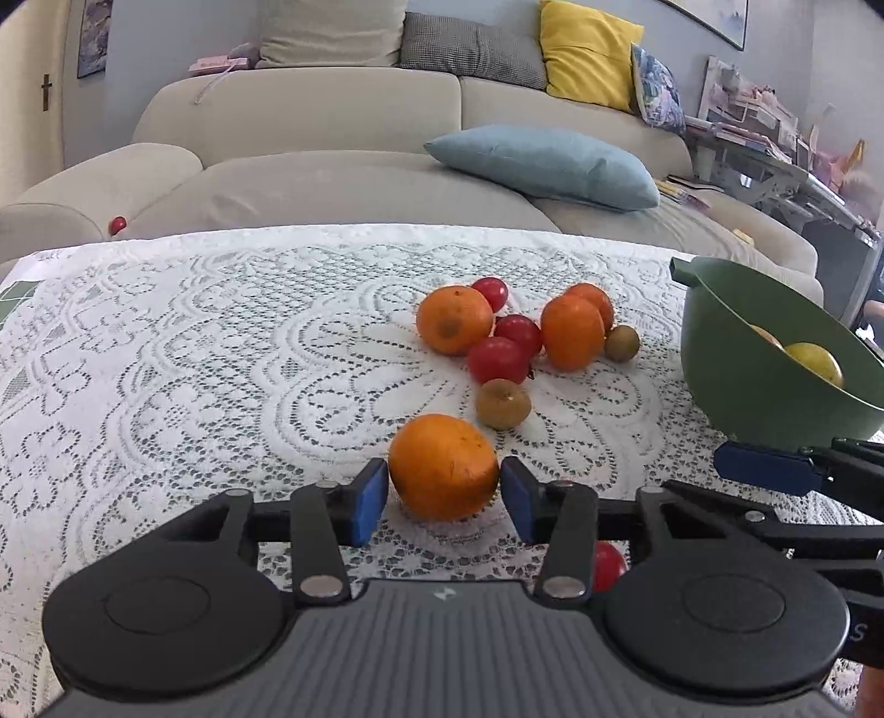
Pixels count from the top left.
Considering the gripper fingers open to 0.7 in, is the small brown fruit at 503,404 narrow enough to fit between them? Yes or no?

No

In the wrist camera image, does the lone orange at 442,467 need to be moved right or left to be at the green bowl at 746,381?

right

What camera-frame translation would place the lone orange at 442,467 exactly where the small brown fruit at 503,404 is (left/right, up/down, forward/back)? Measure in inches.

right: 1.2; up: 0.6; forward: 2.6

